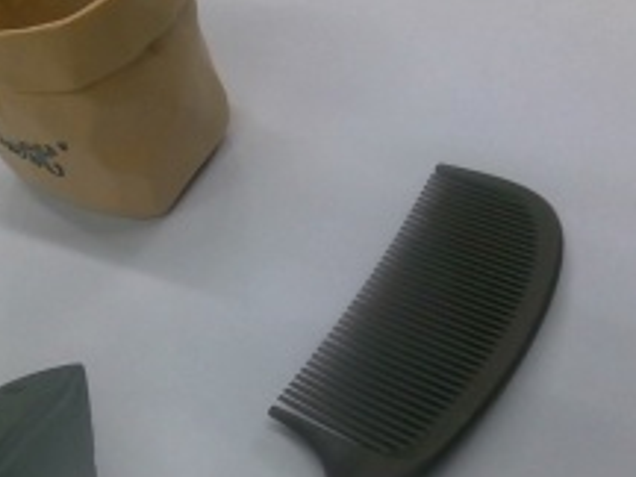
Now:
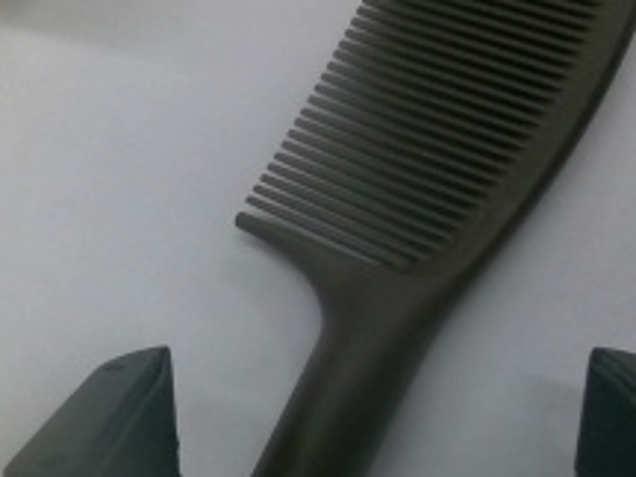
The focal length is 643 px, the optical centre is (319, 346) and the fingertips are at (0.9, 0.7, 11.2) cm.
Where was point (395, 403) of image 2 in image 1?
out of view
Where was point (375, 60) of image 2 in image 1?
[383, 304]
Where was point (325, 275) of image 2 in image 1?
[331, 455]
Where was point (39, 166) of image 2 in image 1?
[124, 361]
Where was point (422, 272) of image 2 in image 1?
[401, 456]
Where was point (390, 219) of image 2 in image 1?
[378, 419]
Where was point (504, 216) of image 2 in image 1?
[462, 420]
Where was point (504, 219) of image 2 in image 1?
[462, 423]
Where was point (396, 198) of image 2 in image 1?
[384, 404]
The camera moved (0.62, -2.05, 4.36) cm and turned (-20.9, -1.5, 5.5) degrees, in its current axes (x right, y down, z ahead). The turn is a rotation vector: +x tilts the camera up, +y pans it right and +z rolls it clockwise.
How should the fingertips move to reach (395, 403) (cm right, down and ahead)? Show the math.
In image 1: out of view, so can't triangulate
Depth ≈ 12.0 cm
Right of the camera = (x − centre x) × depth / focal length = (395 − 319) × 12.0 / 643 = 1.4 cm
Down from the camera = (y − centre y) × depth / focal length = (403 − 346) × 12.0 / 643 = 1.1 cm
Offset = (right, down, depth) − fingertips = (1.4, 1.1, 12.0) − (0.9, 0.7, 11.2) = (0.5, 0.4, 0.8) cm
Between the fingers? maybe
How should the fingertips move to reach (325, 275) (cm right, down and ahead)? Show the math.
In image 1: (331, 455)
Lens distortion: small
Corrected for the turn = (331, 455) rotated by (20.9, 1.5, -5.5) degrees = (347, 216)
Parallax in y = 216 − 275 = -59 px
Pixels from centre = 216 − 346 = -130 px
Depth = (focal length × move down − pixels from centre × move ahead) / parallax = (643 × (-2.05) − (-130) × 4.36) / (-59) = (-1318.15 − (-566.8)) / (-59) = -751.35 / (-59) = 12.7 cm
Right of the camera = (x − centre x) × depth / focal length = (325 − 319) × 12.7 / 643 = 0.1 cm
Down from the camera = (y − centre y) × depth / focal length = (275 − 346) × 12.7 / 643 = -1.4 cm
Offset = (right, down, depth) − fingertips = (0.1, -1.4, 12.7) − (0.9, 0.7, 11.2) = (-0.8, -2.1, 1.5) cm
Between the fingers? no
